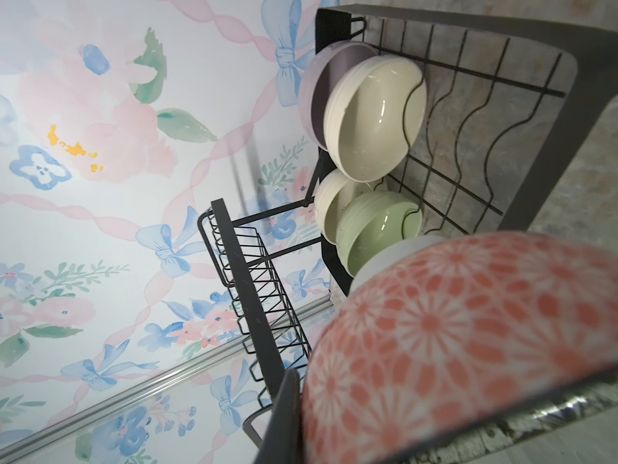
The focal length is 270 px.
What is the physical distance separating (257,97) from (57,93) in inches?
10.09

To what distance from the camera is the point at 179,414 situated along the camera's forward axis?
716 mm

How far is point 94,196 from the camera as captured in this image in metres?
0.43

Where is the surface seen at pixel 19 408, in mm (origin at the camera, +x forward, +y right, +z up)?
(616, -659, -376)

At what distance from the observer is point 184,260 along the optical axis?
57.5 cm

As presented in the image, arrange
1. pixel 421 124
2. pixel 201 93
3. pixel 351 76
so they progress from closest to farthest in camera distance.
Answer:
1. pixel 351 76
2. pixel 421 124
3. pixel 201 93

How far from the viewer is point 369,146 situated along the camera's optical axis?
0.32 metres

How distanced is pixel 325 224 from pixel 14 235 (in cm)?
47.8

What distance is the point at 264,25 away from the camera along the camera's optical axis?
38.8cm

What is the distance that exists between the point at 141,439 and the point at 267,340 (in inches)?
28.04

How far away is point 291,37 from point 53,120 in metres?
0.34

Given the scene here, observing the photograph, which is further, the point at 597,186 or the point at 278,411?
the point at 597,186

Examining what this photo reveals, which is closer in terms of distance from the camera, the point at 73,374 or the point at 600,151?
the point at 600,151

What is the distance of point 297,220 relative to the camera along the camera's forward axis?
25.05 inches

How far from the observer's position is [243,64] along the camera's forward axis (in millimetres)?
406

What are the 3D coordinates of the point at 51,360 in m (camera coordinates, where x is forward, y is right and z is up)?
(0.581, -0.553, -0.258)

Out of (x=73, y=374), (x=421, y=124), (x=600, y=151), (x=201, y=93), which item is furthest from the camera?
(x=73, y=374)

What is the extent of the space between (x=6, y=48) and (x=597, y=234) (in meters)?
0.60

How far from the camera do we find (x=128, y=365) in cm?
68.6

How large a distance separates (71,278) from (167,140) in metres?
0.31

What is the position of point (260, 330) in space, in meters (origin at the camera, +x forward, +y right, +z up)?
(0.242, -0.044, -0.082)

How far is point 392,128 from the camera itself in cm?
31.5
